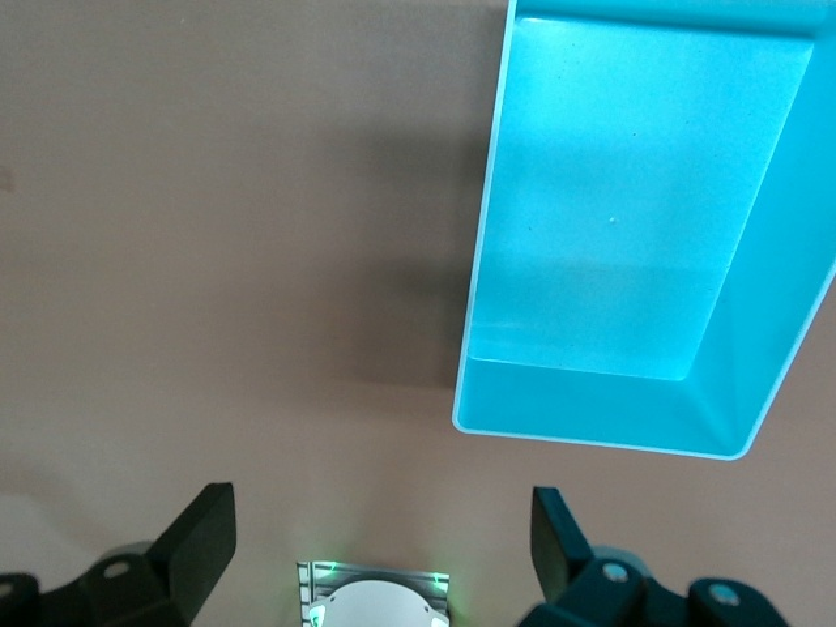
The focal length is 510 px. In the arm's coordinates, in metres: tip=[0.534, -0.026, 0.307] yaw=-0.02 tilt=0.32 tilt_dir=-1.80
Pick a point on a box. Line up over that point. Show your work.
Box: pixel (628, 224)
Spot straight below the gripper: (428, 235)
Gap right in the image ≈ 0.171 m
Gap up in the image ≈ 0.012 m
Image right, in the arm's axes = (cos(yaw), sin(yaw)) = (cos(-0.02), sin(-0.02)) = (1.000, -0.020)
Image up, in the arm's axes = (-sin(yaw), cos(yaw)) = (0.020, 1.000)
Move = gap right · image right + gap up · image up = 0.171 · (1.000, -0.020) + 0.012 · (0.020, 1.000) = (0.171, 0.009) m
Goal = tip + move = (0.534, -0.026) + (0.171, 0.009) = (0.705, -0.017) m
Distance to move = √(0.171² + 0.009²) = 0.171 m
Lined up before the move (within 0.02 m)? 0.171 ≥ 0.02, so no
